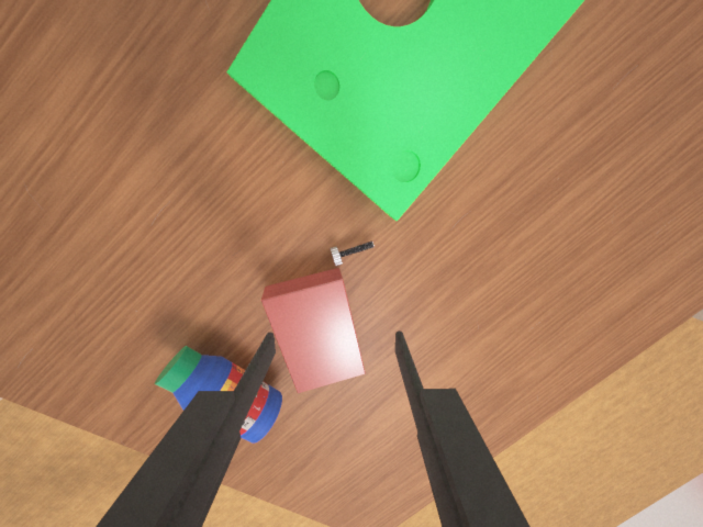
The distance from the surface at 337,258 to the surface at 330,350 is 0.08 metres.
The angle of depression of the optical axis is 67 degrees.
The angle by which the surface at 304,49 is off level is 0 degrees.
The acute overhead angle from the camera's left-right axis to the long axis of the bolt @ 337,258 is 16 degrees.
